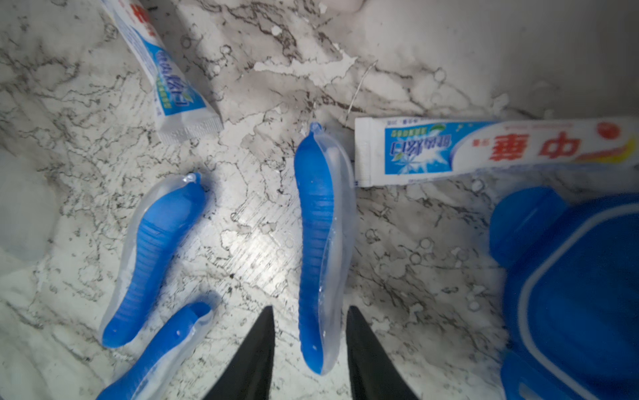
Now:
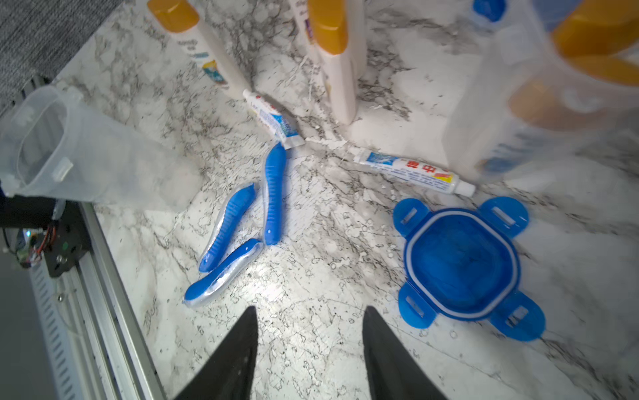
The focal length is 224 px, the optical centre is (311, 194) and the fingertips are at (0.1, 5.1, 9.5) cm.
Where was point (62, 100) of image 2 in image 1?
out of view
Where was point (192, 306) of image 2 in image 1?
out of view
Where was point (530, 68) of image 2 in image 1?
out of view
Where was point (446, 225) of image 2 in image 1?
[607, 238]
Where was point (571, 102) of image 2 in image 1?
out of view
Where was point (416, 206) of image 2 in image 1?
[536, 206]
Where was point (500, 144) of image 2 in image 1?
out of view
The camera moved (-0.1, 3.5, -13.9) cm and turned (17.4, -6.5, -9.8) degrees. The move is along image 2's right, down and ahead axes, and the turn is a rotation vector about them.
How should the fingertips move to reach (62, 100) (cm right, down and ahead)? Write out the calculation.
In image 1: out of view, so can't triangulate
Depth ≈ 17.7 cm
Right of the camera ≈ -19.8 cm
Down from the camera ≈ -6.9 cm
From the fingertips = (right, down, depth) - fingertips = (-19.8, -6.9, 17.7) - (0.1, 5.1, 9.5) = (-19.9, -12.0, 8.2) cm
If I closed now, would that point be between the fingertips? no
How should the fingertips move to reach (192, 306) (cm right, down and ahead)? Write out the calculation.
In image 1: out of view, so can't triangulate
Depth ≈ 24.4 cm
Right of the camera ≈ -13.0 cm
Down from the camera ≈ 11.5 cm
From the fingertips = (right, down, depth) - fingertips = (-13.0, 11.5, 24.4) - (0.1, 5.1, 9.5) = (-13.1, 6.4, 14.9) cm
If I closed now, would that point be between the fingertips? no
